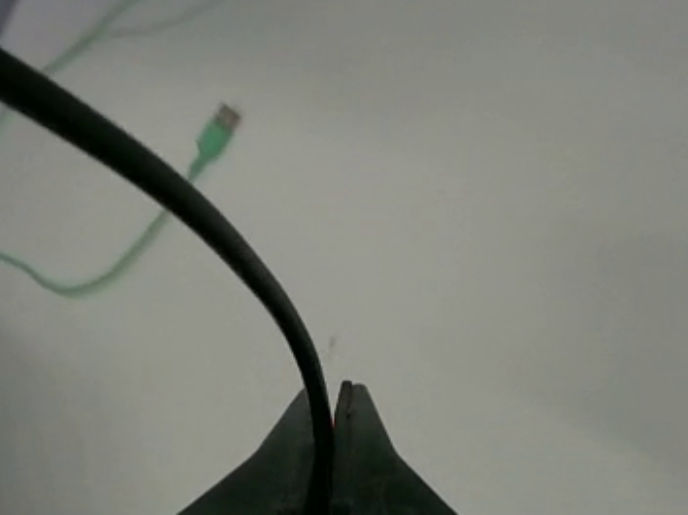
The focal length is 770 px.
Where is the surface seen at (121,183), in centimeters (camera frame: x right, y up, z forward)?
(-13.7, 4.5, 47.9)

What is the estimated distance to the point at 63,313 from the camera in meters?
0.47

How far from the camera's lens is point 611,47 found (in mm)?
316

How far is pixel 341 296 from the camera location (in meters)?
0.36

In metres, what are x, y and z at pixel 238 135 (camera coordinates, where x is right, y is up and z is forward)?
(-0.058, 0.067, 0.430)

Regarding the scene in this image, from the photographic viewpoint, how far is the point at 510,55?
1.125 feet

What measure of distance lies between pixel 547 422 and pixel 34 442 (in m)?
0.32

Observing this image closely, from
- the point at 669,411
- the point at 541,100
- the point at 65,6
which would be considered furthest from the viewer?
the point at 65,6

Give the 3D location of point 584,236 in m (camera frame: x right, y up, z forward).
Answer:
(0.094, 0.008, 0.298)

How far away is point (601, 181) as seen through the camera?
301 mm

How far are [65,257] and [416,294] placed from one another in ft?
0.86

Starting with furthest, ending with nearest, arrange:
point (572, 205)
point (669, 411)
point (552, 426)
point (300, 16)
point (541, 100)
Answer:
point (300, 16) > point (541, 100) > point (572, 205) > point (552, 426) > point (669, 411)

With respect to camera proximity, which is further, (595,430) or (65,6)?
(65,6)

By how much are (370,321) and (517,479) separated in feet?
0.32

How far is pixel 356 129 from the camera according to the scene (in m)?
0.38

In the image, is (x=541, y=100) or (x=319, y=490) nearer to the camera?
(x=319, y=490)

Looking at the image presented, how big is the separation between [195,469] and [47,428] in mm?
127

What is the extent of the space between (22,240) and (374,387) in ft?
1.01

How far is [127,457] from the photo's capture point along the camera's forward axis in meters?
0.41

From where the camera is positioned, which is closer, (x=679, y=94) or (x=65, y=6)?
(x=679, y=94)

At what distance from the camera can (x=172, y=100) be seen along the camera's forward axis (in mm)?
473

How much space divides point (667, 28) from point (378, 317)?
6.57 inches

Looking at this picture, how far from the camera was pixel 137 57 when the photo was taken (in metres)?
0.51
